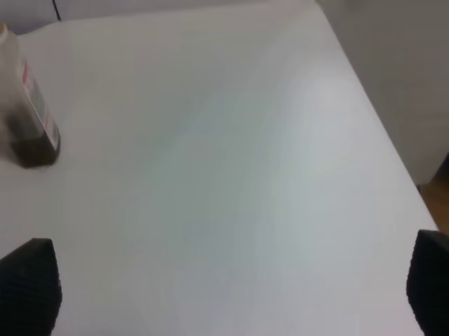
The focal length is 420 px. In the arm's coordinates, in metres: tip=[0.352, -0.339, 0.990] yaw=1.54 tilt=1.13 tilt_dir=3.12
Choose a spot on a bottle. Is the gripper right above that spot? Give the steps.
Bottle: pixel (30, 119)
Where the gripper would land: below the picture
Gap right in the picture ≈ -0.191 m
Gap up in the picture ≈ 0.257 m
Picture right, in the arm's axes = (cos(yaw), sin(yaw)) = (cos(1.54), sin(1.54)) = (0.031, 1.000)
Picture up, in the arm's axes = (-sin(yaw), cos(yaw)) = (-1.000, 0.031)
Move = gap right × picture right + gap up × picture up = -0.191 × (0.031, 1.000) + 0.257 × (-1.000, 0.031) = (-0.263, -0.183) m
New position = tip + move = (0.352, -0.339) + (-0.263, -0.183) = (0.089, -0.522) m
Length of the move = √((-0.263)² + (-0.183)²) = 0.320 m
Lined up (within 0.02 m)? 0.320 ≥ 0.02, so no
